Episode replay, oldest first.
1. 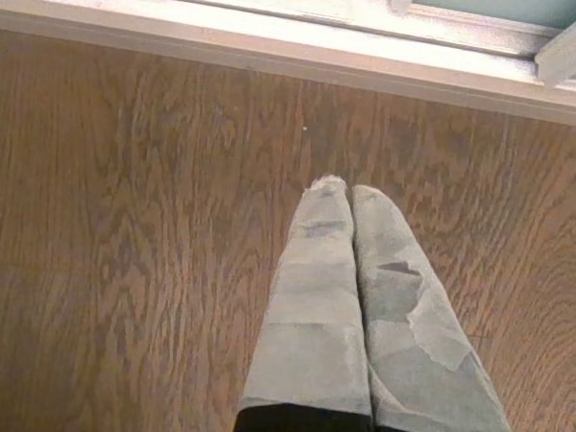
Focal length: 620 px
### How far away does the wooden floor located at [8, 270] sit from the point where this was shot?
around 60.4 cm

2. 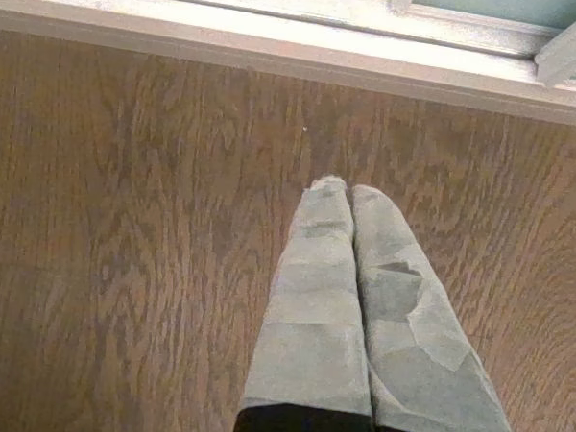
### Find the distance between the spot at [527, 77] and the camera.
around 55.8 cm

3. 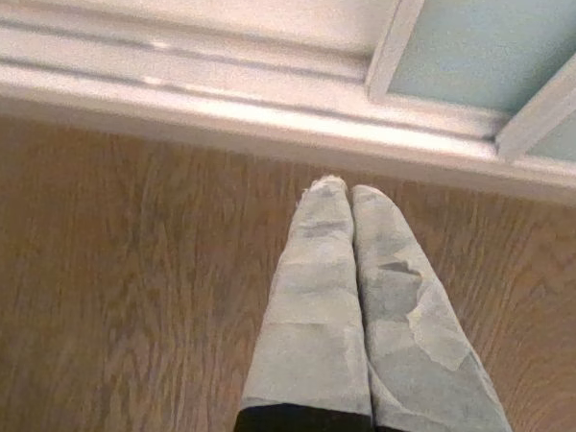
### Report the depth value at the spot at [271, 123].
around 63.9 cm

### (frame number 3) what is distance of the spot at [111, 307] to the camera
around 66.0 cm

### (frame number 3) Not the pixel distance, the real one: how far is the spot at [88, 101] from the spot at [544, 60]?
around 44.4 cm

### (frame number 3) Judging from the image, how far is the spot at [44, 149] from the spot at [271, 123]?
around 26.4 cm

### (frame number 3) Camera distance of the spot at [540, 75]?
around 54.2 cm

